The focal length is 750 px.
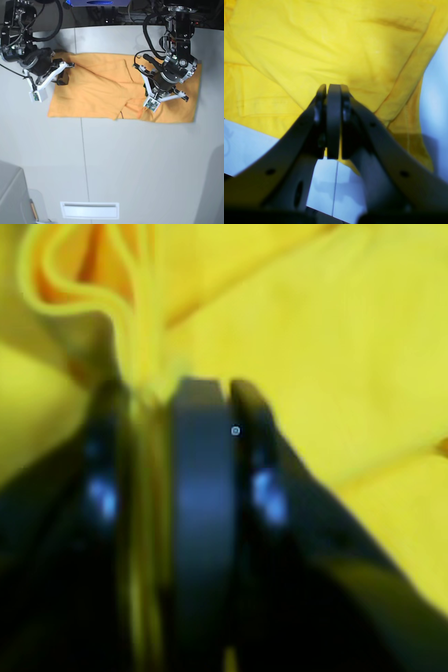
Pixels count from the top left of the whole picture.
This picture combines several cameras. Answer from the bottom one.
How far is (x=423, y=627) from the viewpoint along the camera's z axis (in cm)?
7.2

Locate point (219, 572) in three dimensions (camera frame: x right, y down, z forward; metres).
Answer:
(-0.001, 0.015, 0.093)

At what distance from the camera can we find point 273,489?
0.303ft

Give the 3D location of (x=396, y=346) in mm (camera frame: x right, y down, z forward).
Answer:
(31, -19, 140)

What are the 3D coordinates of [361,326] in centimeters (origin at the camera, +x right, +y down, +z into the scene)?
(2.5, -2.2, 13.8)

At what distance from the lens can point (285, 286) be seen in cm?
13.8

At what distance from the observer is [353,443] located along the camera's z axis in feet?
0.451

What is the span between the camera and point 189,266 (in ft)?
0.460

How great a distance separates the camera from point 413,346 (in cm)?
14.1

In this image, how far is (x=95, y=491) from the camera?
9.1 centimetres

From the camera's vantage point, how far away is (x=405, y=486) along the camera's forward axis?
16.0 centimetres

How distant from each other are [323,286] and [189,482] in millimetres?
62

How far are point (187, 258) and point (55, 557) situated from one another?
0.246ft

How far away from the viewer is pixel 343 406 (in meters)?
0.137
